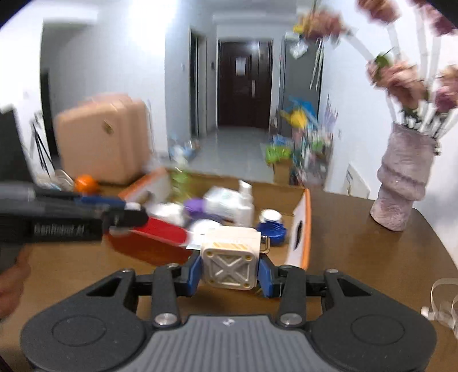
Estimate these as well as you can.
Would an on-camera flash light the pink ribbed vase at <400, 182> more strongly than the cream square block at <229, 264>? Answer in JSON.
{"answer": "no"}
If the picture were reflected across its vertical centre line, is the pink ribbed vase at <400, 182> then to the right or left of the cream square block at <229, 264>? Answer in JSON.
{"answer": "left"}
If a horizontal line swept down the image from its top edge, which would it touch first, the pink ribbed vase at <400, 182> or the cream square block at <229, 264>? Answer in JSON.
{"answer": "the pink ribbed vase"}
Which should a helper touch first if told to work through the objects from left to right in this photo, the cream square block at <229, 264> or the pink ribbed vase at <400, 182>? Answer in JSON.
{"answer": "the cream square block"}
